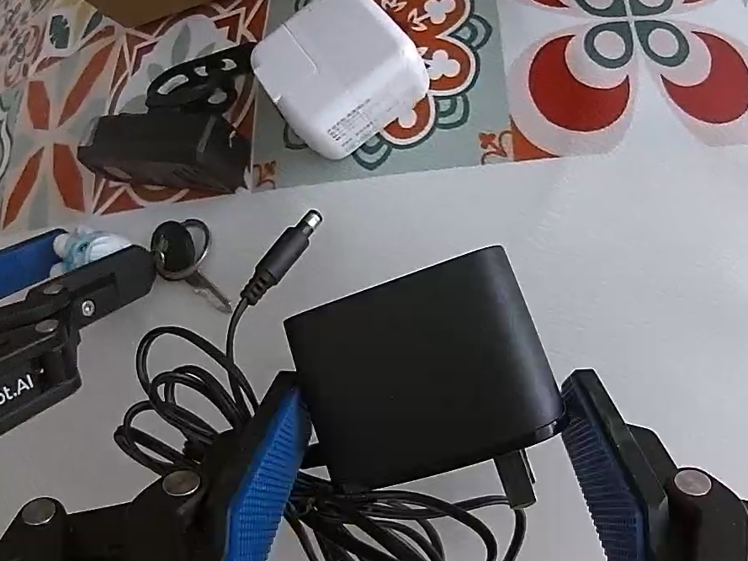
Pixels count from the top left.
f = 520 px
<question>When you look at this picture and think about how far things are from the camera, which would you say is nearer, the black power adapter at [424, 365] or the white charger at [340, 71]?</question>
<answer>The black power adapter, by the look of it.</answer>
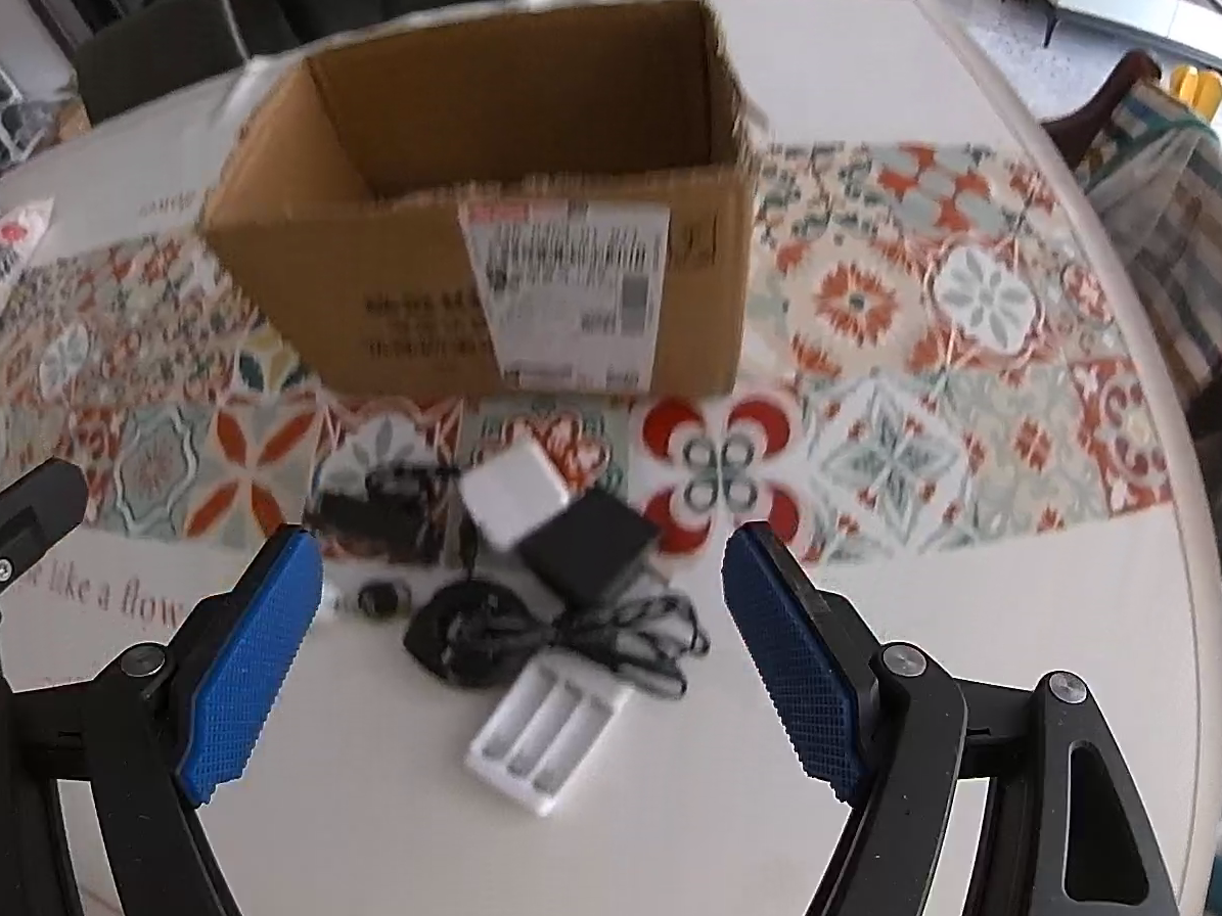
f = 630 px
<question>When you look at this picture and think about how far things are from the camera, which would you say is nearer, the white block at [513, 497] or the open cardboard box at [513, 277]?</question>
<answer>The open cardboard box, by the look of it.</answer>
